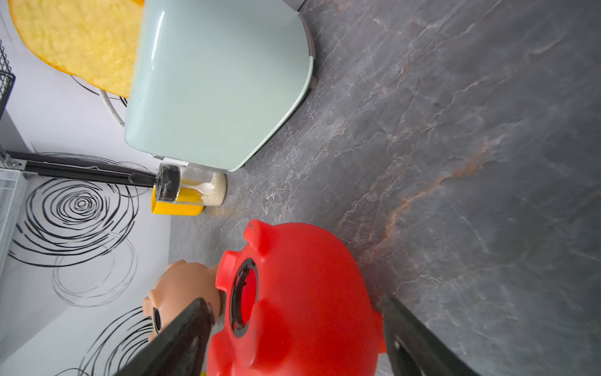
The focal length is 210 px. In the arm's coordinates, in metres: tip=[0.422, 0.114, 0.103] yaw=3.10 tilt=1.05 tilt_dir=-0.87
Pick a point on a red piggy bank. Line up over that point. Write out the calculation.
Red piggy bank: pixel (303, 323)
Going straight down, the gripper lands at: (341, 295)
Error right in the picture ≈ -0.008 m
Error up in the picture ≈ -0.010 m
Picture right, in the arm's axes = (cos(yaw), sin(yaw)) = (cos(3.10), sin(3.10)) = (-0.999, 0.042)
Picture up, in the arm's axes = (-sin(yaw), cos(yaw)) = (-0.042, -0.999)
Move = error right · picture right + error up · picture up = -0.008 · (-0.999, 0.042) + (-0.010) · (-0.042, -0.999) = (0.008, 0.010) m
Target = tip + move = (0.422, 0.114) + (0.008, 0.010) = (0.430, 0.124) m
Distance to move = √(0.008² + 0.010²) = 0.013 m
Already lined up (within 0.02 m)? 0.013 < 0.02, so yes
